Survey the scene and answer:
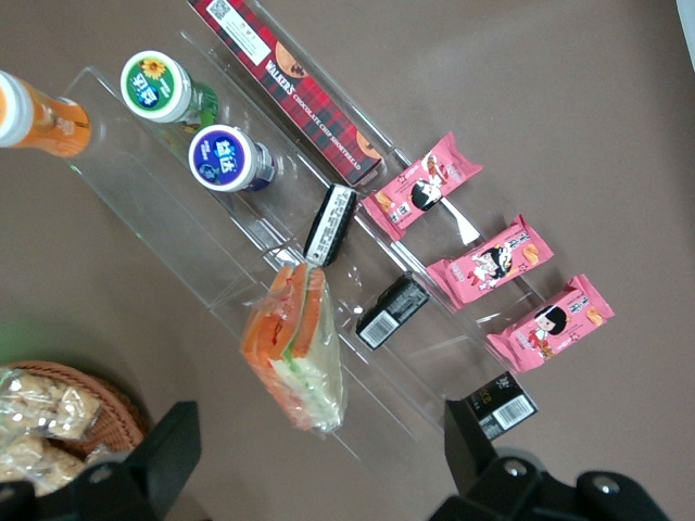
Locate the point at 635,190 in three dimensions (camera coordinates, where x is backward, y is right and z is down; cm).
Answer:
(-48.7, 33.3, -8.3)

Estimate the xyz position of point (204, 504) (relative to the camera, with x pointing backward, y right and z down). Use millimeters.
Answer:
(-570, -203, 335)

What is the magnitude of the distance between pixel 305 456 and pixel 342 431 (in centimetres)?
6.4

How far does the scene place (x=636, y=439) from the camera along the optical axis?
1.697 ft

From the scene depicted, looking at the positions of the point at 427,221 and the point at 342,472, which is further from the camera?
the point at 342,472

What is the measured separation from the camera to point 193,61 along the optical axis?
19.86 inches

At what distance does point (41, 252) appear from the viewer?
0.549 metres

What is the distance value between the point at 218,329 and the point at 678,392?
1.897ft

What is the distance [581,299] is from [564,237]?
0.093 meters

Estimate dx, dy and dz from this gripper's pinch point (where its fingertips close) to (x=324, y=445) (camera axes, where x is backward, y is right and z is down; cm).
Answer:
(-39.4, -2.7, 19.0)

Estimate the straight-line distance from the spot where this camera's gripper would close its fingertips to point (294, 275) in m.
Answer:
0.202

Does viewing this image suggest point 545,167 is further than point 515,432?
No

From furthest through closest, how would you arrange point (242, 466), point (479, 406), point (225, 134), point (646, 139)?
point (242, 466), point (646, 139), point (479, 406), point (225, 134)

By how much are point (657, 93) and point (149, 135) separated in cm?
60.5

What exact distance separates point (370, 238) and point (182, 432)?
0.400 m

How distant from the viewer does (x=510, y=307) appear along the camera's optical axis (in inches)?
20.09

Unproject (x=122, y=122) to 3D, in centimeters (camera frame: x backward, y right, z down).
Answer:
(-52.1, -28.9, -17.5)

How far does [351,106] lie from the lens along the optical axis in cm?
49.6

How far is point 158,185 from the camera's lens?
52.6cm

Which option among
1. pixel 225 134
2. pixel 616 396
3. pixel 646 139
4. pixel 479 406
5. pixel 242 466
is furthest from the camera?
pixel 242 466

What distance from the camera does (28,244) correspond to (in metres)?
0.549

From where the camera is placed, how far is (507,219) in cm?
50.1

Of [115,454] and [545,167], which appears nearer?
[545,167]

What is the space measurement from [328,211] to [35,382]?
1.424 ft

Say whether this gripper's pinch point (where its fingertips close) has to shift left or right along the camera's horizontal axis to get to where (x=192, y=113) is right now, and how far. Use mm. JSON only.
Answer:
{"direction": "left", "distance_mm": 135}

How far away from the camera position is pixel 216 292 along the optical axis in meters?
0.535

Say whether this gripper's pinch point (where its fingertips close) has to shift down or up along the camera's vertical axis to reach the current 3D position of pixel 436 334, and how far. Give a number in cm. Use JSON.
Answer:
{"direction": "down", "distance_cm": 3.9}
